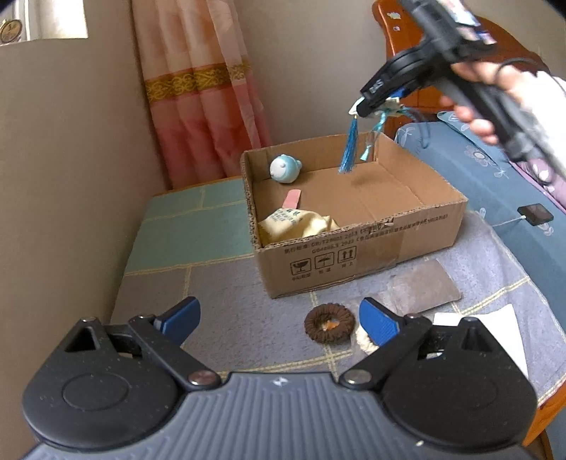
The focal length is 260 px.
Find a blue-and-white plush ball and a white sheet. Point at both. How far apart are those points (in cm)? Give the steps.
Blue-and-white plush ball: at (283, 169), depth ≈ 40.7 cm
White sheet: at (495, 325), depth ≈ 19.1 cm
Gap in the image plane ≈ 29.2 cm
Depth gap = 40.7 − 19.1 = 21.6 cm
Total distance = √(gap in the image plane² + depth gap²) = √(29.2² + 21.6²) = 36.3 cm
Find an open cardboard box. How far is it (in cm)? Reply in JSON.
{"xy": [357, 247], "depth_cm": 25.9}
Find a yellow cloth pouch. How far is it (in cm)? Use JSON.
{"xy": [297, 224], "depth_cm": 29.9}
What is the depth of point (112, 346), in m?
0.07
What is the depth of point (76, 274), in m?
0.25
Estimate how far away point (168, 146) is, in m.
0.65
